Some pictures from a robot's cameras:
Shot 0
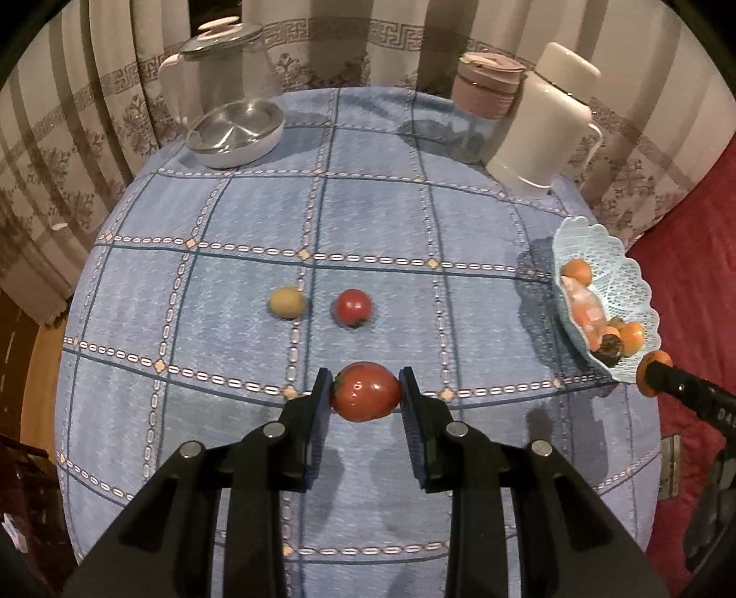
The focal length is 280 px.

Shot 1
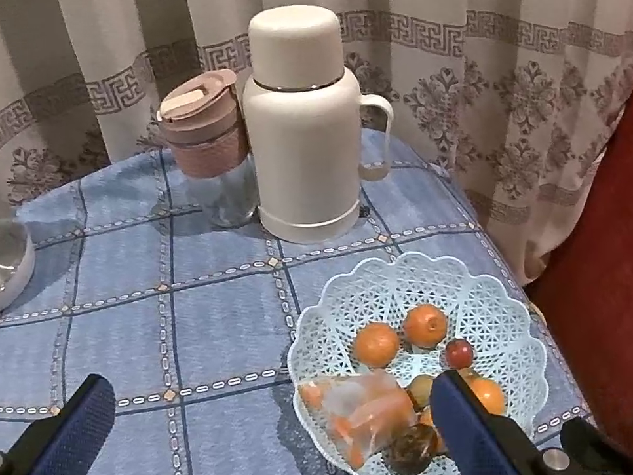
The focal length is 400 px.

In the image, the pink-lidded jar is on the left.
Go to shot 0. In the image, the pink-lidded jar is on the right.
